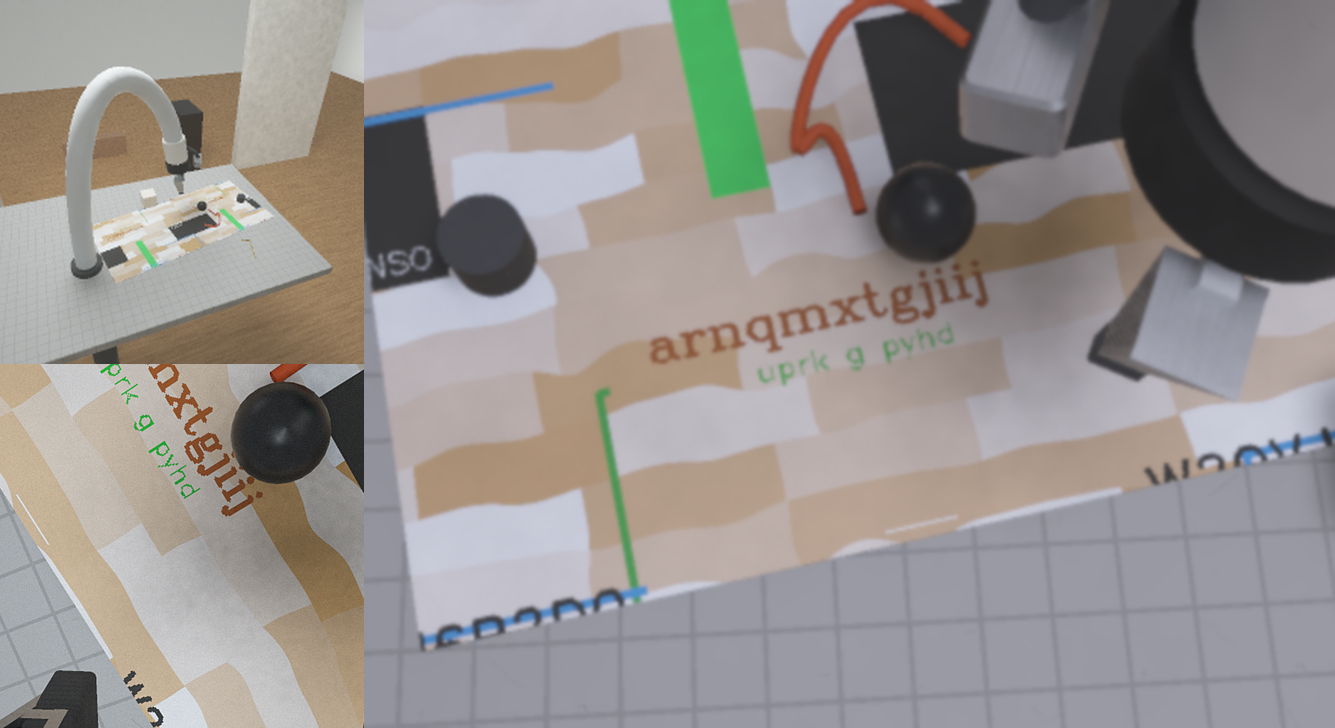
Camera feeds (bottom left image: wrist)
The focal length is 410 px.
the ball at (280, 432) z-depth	0.139 meters
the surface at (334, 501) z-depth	0.175 meters
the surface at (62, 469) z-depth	0.184 meters
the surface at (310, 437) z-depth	0.140 meters
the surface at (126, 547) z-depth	0.185 meters
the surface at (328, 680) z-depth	0.184 meters
